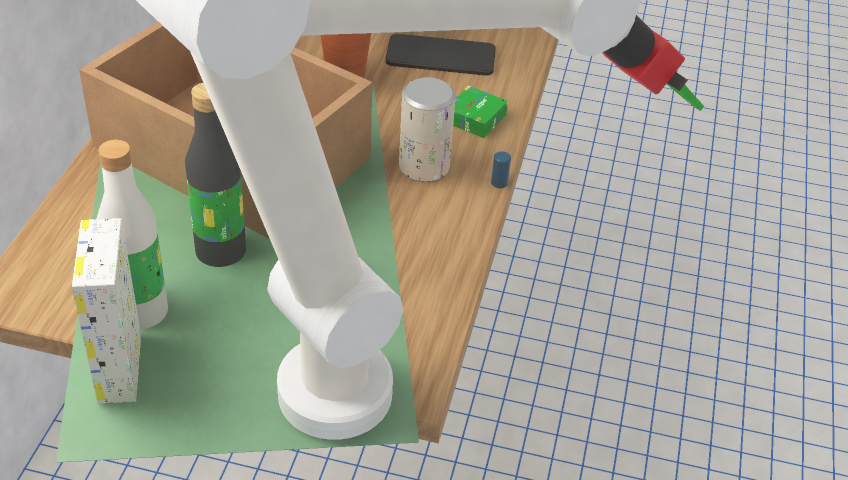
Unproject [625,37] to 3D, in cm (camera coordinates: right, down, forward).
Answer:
(20.2, -20.3, 117.7)

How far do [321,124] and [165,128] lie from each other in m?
0.189

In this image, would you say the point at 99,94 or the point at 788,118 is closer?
the point at 99,94

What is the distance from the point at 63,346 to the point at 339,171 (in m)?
0.402

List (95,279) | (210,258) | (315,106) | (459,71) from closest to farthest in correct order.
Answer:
(95,279) → (210,258) → (315,106) → (459,71)

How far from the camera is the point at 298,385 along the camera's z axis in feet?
3.961

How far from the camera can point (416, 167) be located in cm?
148.9

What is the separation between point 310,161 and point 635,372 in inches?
60.20

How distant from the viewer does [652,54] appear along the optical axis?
1222 mm

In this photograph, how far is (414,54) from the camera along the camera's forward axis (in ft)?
5.587

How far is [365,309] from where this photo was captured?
1.097 metres

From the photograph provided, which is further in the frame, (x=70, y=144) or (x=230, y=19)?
(x=70, y=144)

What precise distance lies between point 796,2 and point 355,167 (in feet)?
7.628

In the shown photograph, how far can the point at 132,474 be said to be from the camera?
2.119 m

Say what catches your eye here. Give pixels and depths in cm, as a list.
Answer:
- bottle (214, 188): 129.4 cm
- cylinder (501, 169): 148.3 cm

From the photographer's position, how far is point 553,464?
7.158 feet

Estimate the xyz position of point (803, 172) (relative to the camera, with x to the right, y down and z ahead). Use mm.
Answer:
(921, -164, 2851)

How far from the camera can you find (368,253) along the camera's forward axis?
140.6 centimetres
